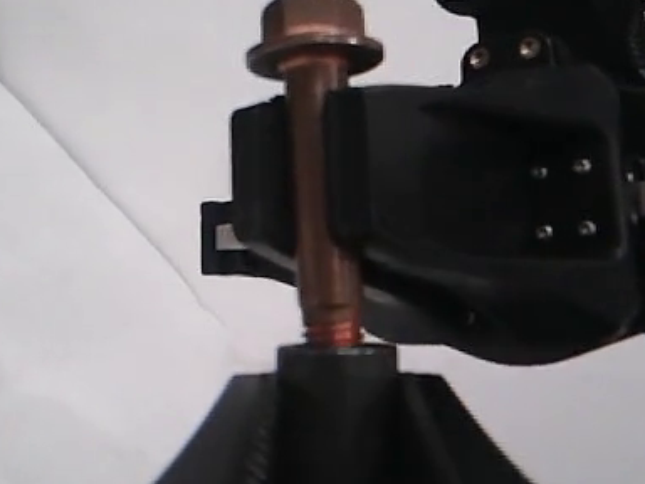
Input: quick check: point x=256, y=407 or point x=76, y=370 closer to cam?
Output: Point x=256, y=407
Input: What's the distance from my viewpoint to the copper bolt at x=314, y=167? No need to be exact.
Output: 12 cm
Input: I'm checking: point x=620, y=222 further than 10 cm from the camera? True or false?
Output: True
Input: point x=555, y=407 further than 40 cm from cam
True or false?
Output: True
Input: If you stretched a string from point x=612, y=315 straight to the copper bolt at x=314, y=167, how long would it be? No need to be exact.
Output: 7 cm
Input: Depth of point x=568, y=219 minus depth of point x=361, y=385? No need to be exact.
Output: 5 cm
